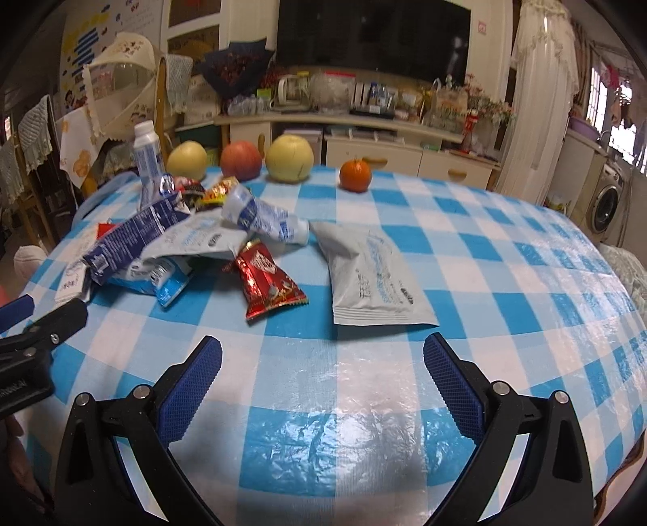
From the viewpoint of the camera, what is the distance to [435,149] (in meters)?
1.287

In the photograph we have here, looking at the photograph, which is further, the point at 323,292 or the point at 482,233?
the point at 482,233

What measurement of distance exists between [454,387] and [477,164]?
5.553ft

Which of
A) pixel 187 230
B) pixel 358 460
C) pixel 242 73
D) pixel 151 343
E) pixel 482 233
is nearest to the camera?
pixel 358 460

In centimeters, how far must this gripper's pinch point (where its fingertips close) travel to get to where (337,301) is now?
4.7

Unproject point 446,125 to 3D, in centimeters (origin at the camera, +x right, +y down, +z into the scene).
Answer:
(72.8, -85.6, 118.9)

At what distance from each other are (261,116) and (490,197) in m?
1.195

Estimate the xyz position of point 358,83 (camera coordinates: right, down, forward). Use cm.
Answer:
(21.2, -116.3, 125.4)

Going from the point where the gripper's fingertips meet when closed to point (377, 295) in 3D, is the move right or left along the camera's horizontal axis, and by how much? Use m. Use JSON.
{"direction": "right", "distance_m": 0.039}

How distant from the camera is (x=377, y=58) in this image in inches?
43.78

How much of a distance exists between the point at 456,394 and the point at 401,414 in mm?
82

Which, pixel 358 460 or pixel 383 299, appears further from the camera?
pixel 383 299

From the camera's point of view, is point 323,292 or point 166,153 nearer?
point 323,292

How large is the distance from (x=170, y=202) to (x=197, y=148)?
21.4 centimetres

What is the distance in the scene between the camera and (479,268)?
25.7 centimetres

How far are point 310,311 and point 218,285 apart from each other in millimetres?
91

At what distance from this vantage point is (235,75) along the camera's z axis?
1.008 meters

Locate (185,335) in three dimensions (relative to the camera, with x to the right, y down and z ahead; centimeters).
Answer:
(-11.3, 5.4, 17.3)

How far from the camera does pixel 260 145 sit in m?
1.262

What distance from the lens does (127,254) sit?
0.182 metres

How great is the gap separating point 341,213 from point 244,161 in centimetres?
19.2

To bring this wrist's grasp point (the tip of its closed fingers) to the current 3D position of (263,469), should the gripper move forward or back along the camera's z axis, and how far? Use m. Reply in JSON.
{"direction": "back", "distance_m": 0.022}

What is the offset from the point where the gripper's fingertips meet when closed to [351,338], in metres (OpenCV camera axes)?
(0.019, 0.017, 0.055)

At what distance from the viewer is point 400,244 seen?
0.917 ft

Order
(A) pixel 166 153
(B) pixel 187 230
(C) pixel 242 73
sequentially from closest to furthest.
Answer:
(B) pixel 187 230, (C) pixel 242 73, (A) pixel 166 153

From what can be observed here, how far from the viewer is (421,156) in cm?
128.7

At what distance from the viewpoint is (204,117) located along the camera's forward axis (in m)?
1.211
